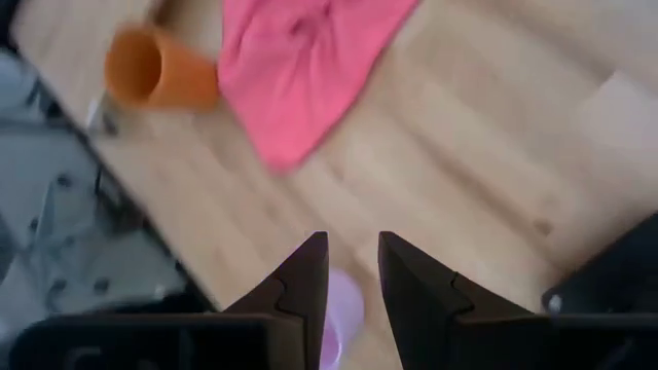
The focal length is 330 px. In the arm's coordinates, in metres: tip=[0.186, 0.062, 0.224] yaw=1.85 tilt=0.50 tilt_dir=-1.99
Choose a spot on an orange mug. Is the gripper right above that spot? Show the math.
Orange mug: at (151, 72)
Where the gripper would land: (430, 196)
Gap right in the picture ≈ -0.313 m
Gap up in the picture ≈ 0.142 m
Picture right, in the arm's axes = (cos(yaw), sin(yaw)) = (cos(1.85), sin(1.85)) = (-0.276, 0.961)
Picture up, in the arm's axes = (-sin(yaw), cos(yaw)) = (-0.961, -0.276)
Move = gap right · picture right + gap up · picture up = -0.313 · (-0.276, 0.961) + 0.142 · (-0.961, -0.276) = (-0.050, -0.340) m
New position = tip + move = (0.186, 0.062) + (-0.050, -0.340) = (0.136, -0.278) m
Distance to move = √((-0.050)² + (-0.340)²) = 0.344 m
Lined up (within 0.02 m)? 0.344 ≥ 0.02, so no
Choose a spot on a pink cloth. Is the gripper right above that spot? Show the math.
Pink cloth: at (302, 46)
Where the gripper would land: (430, 196)
Gap right in the picture ≈ -0.131 m
Gap up in the picture ≈ 0.157 m
Picture right, in the arm's axes = (cos(yaw), sin(yaw)) = (cos(1.85), sin(1.85)) = (-0.276, 0.961)
Picture up, in the arm's axes = (-sin(yaw), cos(yaw)) = (-0.961, -0.276)
Move = gap right · picture right + gap up · picture up = -0.131 · (-0.276, 0.961) + 0.157 · (-0.961, -0.276) = (-0.115, -0.169) m
New position = tip + move = (0.186, 0.062) + (-0.115, -0.169) = (0.071, -0.107) m
Distance to move = √((-0.115)² + (-0.169)²) = 0.204 m
Lined up (within 0.02 m)? 0.204 ≥ 0.02, so no
